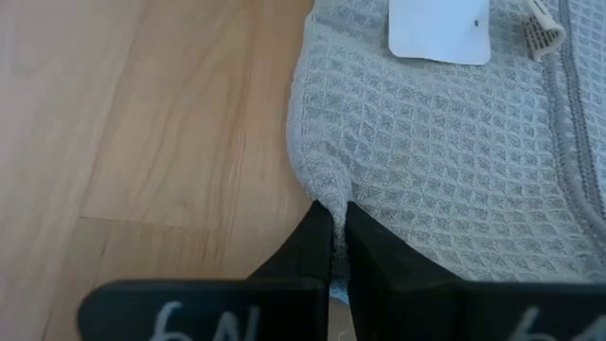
range to the point at [459, 254] (cm) = 12.9
the point at [512, 199] distance to camera (cm) = 14.5
the point at [410, 251] range from camera (cm) = 7.2
range to the point at [95, 130] (cm) = 9.8
the point at [384, 169] observed depth (cm) = 12.9
